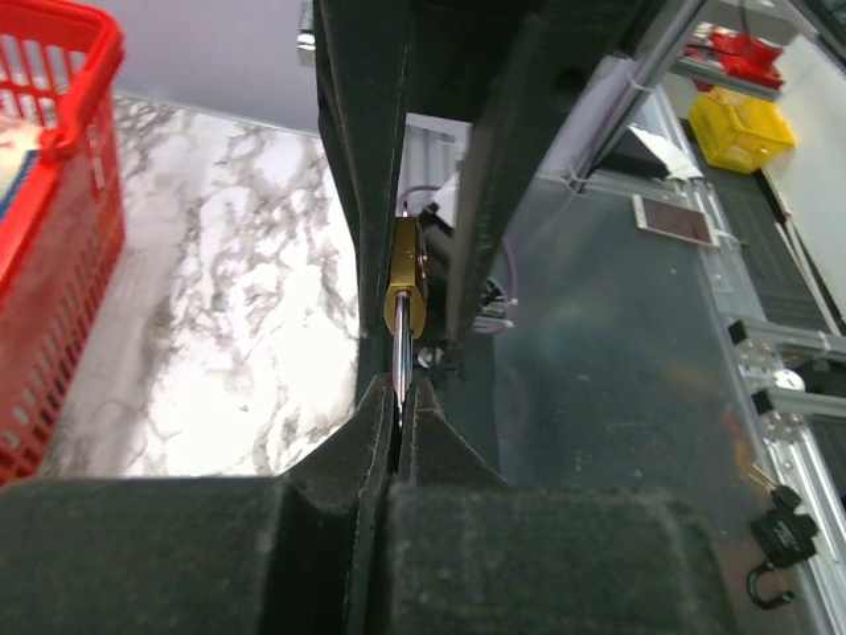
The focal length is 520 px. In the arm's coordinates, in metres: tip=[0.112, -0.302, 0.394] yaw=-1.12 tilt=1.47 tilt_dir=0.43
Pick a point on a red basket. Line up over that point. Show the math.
Red basket: pixel (60, 46)
Where the gripper would land: (404, 389)
Gap right in the picture ≈ -0.253 m
Gap up in the picture ≈ 0.337 m
Picture right, in the arm's axes = (cos(yaw), sin(yaw)) = (cos(-1.12), sin(-1.12)) = (0.436, -0.900)
Picture up, in the arm's axes = (-sin(yaw), cos(yaw)) = (0.900, 0.436)
Move = gap right × picture right + gap up × picture up = -0.253 × (0.436, -0.900) + 0.337 × (0.900, 0.436) = (0.193, 0.375) m
New position = tip + move = (0.112, -0.302) + (0.193, 0.375) = (0.305, 0.073) m
Length of the move = √(0.193² + 0.375²) = 0.422 m
Lined up before moving (within 0.02 m)? 0.422 ≥ 0.02, so no
